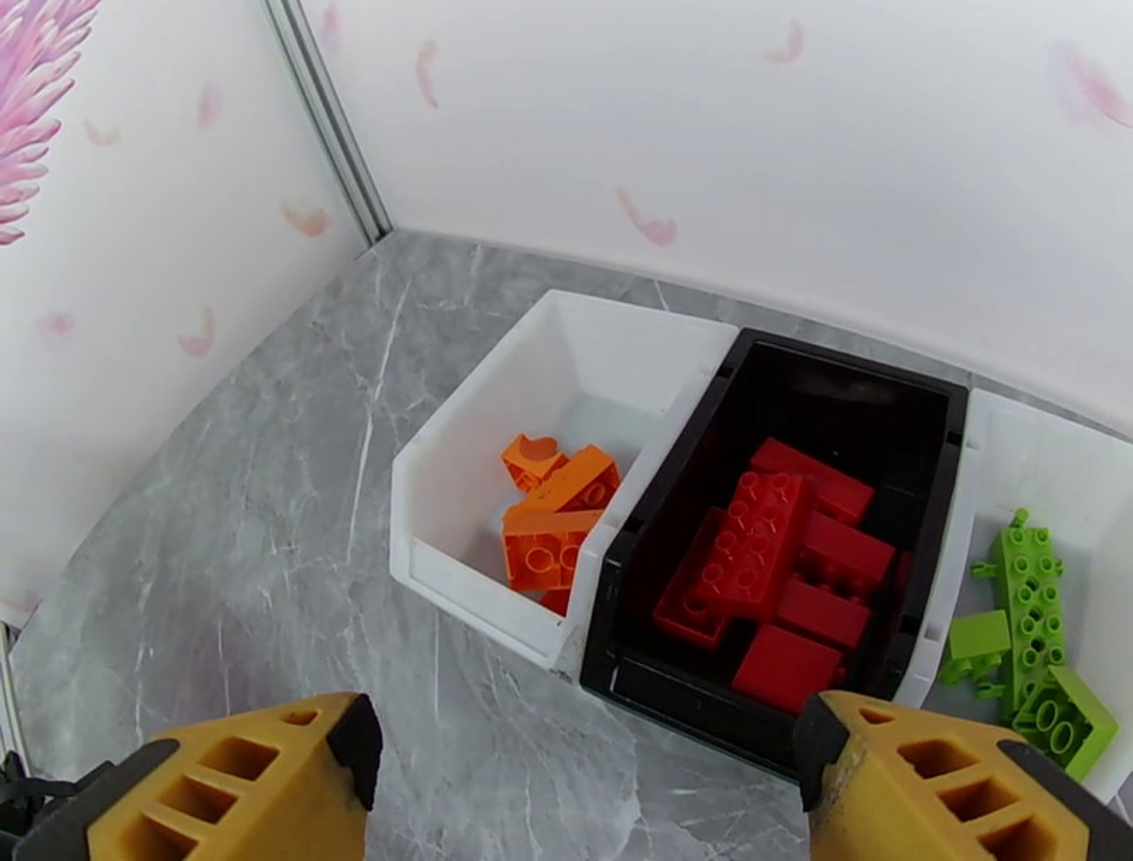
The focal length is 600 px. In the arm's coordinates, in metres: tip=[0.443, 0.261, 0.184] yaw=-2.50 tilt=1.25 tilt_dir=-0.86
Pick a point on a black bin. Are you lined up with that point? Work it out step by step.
Black bin: at (851, 371)
Spot straight below the gripper: (667, 821)
Error right in the picture ≈ 0.109 m
Error up in the picture ≈ 0.171 m
Picture right, in the arm's axes = (cos(yaw), sin(yaw)) = (cos(-2.50), sin(-2.50)) = (-0.801, -0.598)
Picture up, in the arm's axes = (-sin(yaw), cos(yaw)) = (0.598, -0.801)
Move = error right × picture right + error up × picture up = 0.109 × (-0.801, -0.598) + 0.171 × (0.598, -0.801) = (0.015, -0.202) m
Goal = tip + move = (0.443, 0.261) + (0.015, -0.202) = (0.458, 0.059) m
Distance to move = √(0.015² + (-0.202)²) = 0.203 m
Lined up (within 0.02 m)? 0.203 ≥ 0.02, so no
